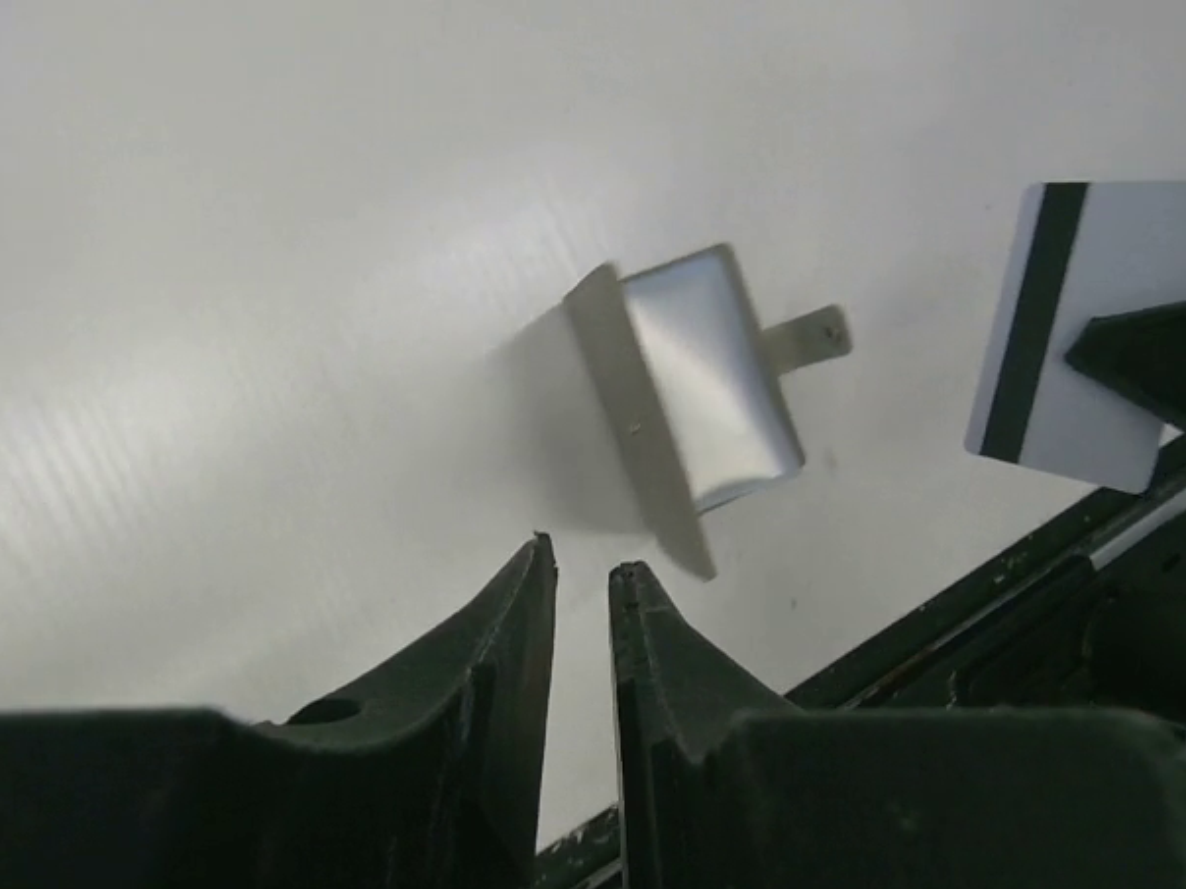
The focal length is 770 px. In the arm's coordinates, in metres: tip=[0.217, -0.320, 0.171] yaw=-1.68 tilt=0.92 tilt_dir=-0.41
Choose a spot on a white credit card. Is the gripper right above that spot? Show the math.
White credit card: at (1100, 250)
Spot straight below the gripper: (452, 528)
Error right in the image ≈ 0.163 m
Error up in the image ≈ 0.084 m
Image right, in the arm's axes = (cos(yaw), sin(yaw)) = (cos(-1.68), sin(-1.68)) = (-0.109, -0.994)
Image up, in the arm's axes = (-sin(yaw), cos(yaw)) = (0.994, -0.109)
Move = error right · image right + error up · image up = 0.163 · (-0.109, -0.994) + 0.084 · (0.994, -0.109) = (0.066, -0.171) m
New position = tip + move = (0.217, -0.320) + (0.066, -0.171) = (0.283, -0.491) m
Length of the move = √(0.066² + (-0.171)²) = 0.183 m
Lined up (within 0.02 m)? 0.183 ≥ 0.02, so no
